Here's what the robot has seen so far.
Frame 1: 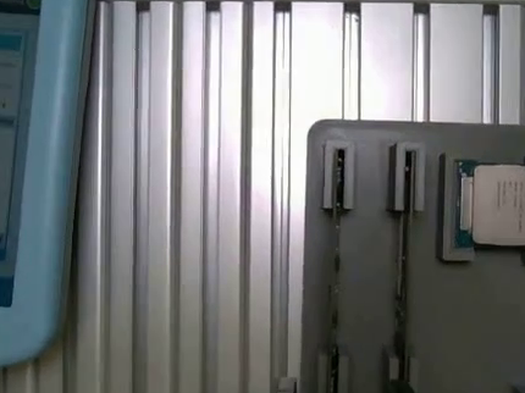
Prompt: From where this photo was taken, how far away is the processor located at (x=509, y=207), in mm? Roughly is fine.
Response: 240 mm.

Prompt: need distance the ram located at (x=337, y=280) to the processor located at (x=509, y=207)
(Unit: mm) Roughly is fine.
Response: 99 mm.

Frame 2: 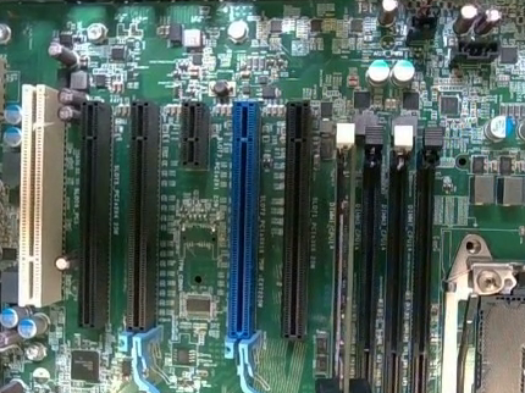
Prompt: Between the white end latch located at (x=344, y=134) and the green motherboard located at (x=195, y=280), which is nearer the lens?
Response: The white end latch.

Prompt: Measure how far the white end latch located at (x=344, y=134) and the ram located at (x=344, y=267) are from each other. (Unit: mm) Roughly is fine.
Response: 52 mm.

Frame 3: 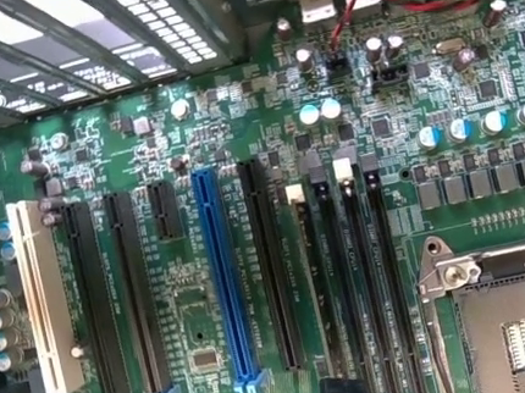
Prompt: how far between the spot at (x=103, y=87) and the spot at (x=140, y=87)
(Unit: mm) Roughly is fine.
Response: 16 mm.

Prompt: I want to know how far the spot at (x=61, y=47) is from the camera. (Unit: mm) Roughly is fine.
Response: 169 mm.

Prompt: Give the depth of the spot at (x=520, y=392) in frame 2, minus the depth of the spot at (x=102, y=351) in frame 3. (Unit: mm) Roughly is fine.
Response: -40 mm.

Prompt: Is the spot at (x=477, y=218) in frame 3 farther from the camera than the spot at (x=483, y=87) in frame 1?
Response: No.

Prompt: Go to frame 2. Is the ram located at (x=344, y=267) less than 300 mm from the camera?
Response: Yes.

